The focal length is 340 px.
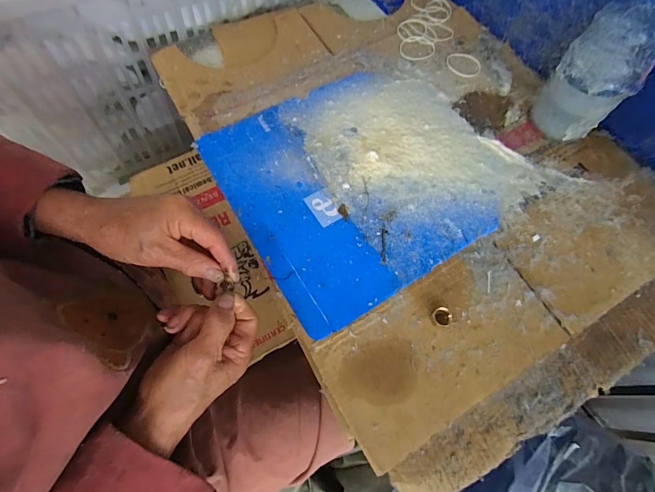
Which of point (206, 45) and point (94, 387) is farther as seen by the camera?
point (206, 45)

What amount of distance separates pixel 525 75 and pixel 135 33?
59.8cm

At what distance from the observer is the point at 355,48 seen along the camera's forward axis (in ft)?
1.691

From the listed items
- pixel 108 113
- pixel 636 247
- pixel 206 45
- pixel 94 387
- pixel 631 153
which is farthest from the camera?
pixel 108 113

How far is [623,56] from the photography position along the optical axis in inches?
14.02

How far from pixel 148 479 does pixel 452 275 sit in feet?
1.080

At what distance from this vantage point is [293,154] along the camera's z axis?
433 millimetres

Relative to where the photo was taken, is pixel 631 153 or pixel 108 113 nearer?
pixel 631 153

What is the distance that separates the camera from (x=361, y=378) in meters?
0.330

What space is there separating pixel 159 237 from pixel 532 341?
0.374m

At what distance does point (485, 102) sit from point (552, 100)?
8.6 cm

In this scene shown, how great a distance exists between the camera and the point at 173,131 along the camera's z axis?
2.283 ft

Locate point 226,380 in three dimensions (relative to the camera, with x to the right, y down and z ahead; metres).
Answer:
(-0.090, 0.120, 0.302)

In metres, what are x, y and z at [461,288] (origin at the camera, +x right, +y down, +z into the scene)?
(0.146, 0.046, 0.366)

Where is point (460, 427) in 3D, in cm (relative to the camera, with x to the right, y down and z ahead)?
(12.7, 17.3, 32.2)

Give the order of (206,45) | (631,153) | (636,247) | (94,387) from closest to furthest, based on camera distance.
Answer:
(94,387), (636,247), (631,153), (206,45)

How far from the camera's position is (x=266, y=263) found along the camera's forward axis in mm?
372

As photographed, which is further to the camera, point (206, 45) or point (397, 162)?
point (206, 45)

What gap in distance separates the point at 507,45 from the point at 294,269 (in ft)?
1.599

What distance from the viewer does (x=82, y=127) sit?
0.596 m

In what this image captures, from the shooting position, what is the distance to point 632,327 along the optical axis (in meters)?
0.363

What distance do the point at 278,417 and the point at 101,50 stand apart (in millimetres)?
585

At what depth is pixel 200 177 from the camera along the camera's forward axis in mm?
540
